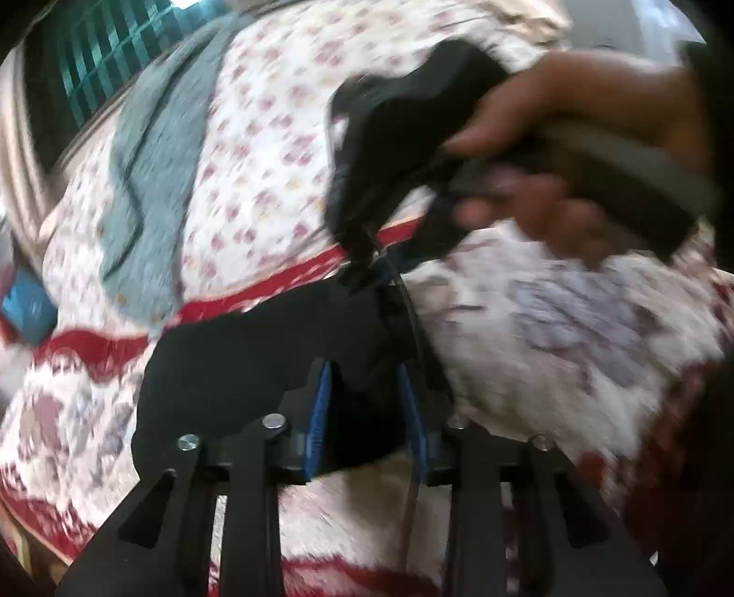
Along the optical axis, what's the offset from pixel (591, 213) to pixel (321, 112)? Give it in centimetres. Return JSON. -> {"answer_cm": 36.7}
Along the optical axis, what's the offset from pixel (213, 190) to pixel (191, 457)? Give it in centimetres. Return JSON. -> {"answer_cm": -38.8}
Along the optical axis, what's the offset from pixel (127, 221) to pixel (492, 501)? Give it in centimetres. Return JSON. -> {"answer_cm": -35.8}
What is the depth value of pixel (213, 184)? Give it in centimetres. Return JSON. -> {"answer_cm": 44.6}
